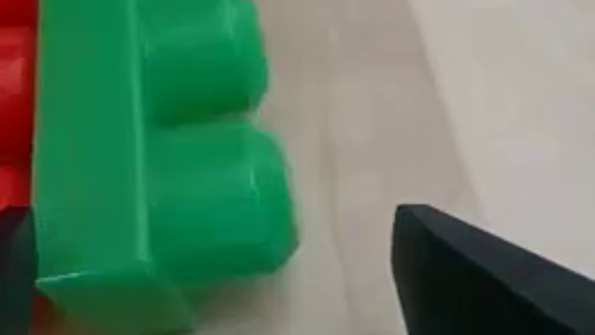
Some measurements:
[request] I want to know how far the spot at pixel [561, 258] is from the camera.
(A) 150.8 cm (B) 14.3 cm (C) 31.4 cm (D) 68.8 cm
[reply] B
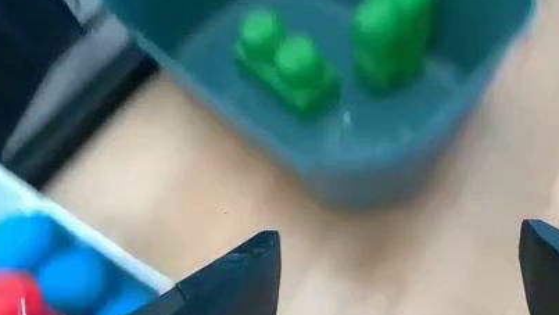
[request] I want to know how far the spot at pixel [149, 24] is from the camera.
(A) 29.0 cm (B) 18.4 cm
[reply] A
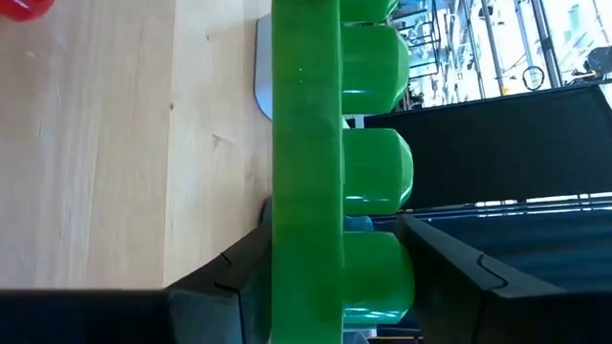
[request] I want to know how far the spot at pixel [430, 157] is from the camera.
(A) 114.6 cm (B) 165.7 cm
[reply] A
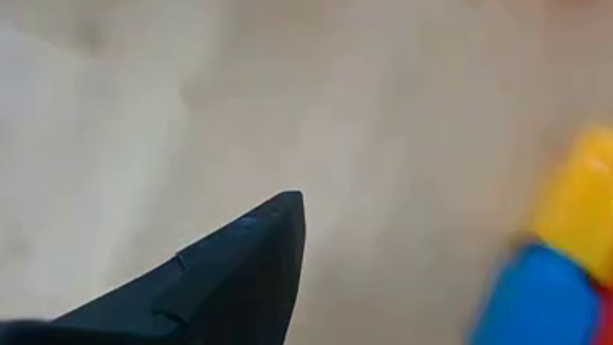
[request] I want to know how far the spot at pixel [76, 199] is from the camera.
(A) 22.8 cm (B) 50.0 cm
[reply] A
